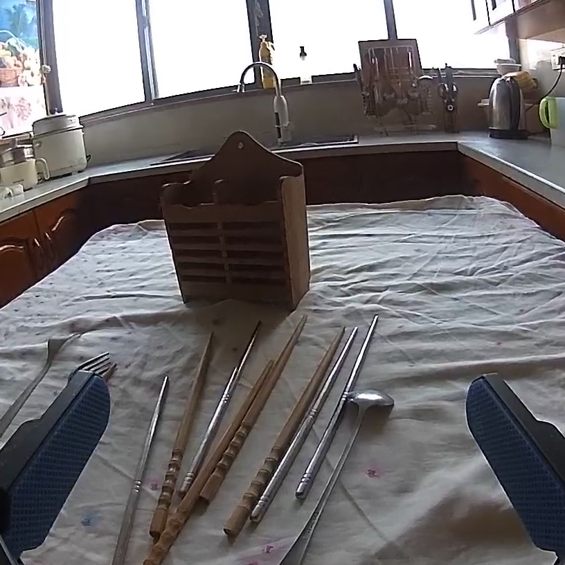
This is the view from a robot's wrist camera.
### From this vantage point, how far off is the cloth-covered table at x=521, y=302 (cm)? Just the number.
38.7

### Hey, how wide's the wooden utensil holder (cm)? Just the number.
15.8

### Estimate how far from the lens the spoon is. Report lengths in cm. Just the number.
21.4

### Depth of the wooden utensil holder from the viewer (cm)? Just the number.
44.6

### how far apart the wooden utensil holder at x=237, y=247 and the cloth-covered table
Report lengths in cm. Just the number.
30.2

